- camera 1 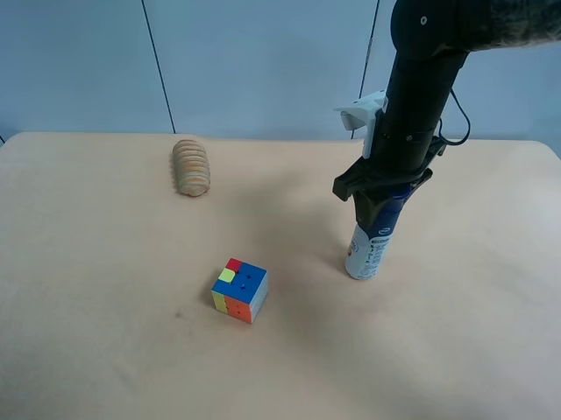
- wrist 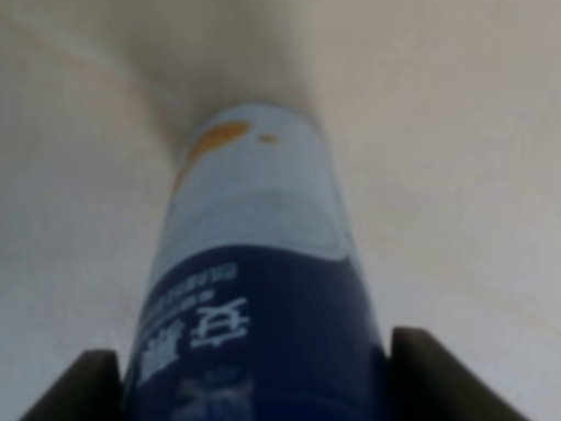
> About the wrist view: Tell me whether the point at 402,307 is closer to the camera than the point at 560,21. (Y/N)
N
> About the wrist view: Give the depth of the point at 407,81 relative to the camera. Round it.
22 cm
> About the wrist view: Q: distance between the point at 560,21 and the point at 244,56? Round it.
10 cm
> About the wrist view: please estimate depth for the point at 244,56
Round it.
21 cm
